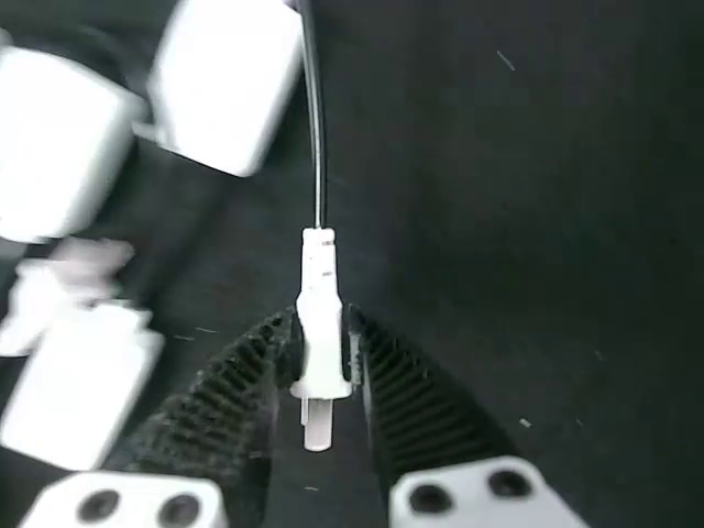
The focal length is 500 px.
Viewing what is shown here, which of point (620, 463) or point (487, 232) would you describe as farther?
point (620, 463)

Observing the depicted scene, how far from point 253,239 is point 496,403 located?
107 millimetres

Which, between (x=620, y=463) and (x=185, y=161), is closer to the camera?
(x=185, y=161)

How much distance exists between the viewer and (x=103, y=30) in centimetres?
15.5

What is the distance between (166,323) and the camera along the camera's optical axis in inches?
6.88

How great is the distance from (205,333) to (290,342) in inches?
2.69

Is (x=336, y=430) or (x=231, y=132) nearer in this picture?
(x=231, y=132)

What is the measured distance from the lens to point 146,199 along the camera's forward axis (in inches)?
6.53

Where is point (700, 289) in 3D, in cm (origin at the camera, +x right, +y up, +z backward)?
(12.6, -1.2, -17.8)

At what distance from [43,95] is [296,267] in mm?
90

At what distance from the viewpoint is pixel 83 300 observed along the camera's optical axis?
16.4 centimetres

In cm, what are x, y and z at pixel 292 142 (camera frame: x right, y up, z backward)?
(-1.7, 3.7, -16.3)

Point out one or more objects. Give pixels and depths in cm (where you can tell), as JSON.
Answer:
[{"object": "black cord", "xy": [317, 142]}, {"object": "black cloth", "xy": [529, 165], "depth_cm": 16.7}, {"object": "white plug", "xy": [320, 276], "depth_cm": 12.5}]

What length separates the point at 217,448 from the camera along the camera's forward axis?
0.085 m

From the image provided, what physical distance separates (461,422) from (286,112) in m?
0.111

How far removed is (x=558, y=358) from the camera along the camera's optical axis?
7.15 inches

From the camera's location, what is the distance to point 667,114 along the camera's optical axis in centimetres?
16.5

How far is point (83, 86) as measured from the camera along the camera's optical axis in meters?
0.140
